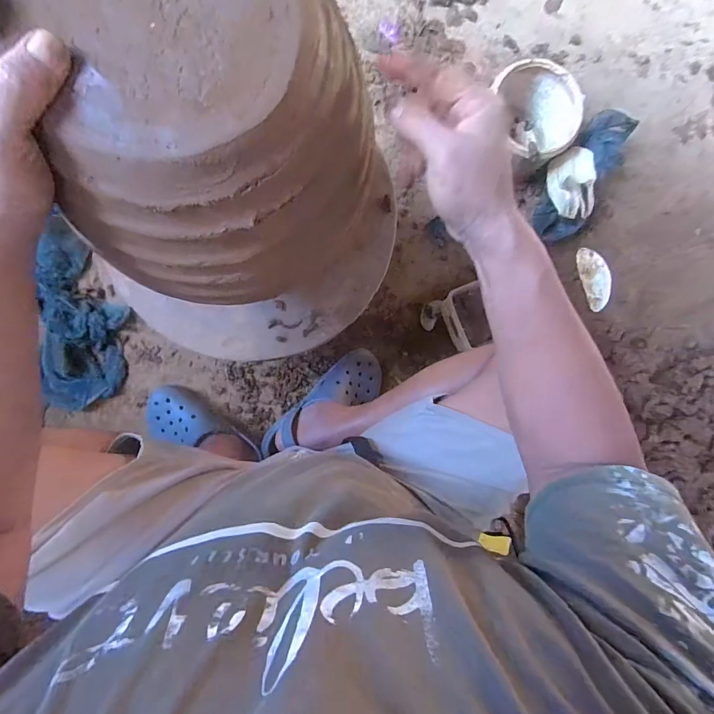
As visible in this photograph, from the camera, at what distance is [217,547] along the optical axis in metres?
0.27

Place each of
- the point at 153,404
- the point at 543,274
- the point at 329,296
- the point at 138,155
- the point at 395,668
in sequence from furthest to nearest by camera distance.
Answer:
the point at 153,404, the point at 329,296, the point at 543,274, the point at 138,155, the point at 395,668

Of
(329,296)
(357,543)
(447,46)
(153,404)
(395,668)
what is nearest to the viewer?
(395,668)

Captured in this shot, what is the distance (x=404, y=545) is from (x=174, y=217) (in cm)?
27.3

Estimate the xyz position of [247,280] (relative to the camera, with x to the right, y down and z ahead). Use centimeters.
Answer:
(-9.1, -6.4, 32.5)

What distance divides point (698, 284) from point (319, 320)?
0.86 meters

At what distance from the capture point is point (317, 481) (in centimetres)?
39.0

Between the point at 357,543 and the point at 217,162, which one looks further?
the point at 357,543

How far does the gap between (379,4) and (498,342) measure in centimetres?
86.8

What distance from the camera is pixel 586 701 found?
0.558 feet

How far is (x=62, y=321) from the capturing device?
72.6 centimetres

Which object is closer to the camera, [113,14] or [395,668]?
[395,668]

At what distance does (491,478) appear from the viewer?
522 millimetres

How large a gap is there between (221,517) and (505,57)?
1039mm

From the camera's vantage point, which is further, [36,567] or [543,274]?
[36,567]

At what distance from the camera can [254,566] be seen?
0.854ft

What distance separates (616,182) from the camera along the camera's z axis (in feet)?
2.83

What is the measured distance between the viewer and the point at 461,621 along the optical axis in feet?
0.70

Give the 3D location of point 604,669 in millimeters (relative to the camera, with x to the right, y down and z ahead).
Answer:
(114, 144, 179)

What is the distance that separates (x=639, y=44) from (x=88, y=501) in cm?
133.0

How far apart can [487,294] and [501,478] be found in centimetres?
27.7

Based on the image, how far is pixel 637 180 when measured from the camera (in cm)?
87.3

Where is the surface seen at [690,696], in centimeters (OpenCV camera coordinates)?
(14.3, 14.5, 16.8)
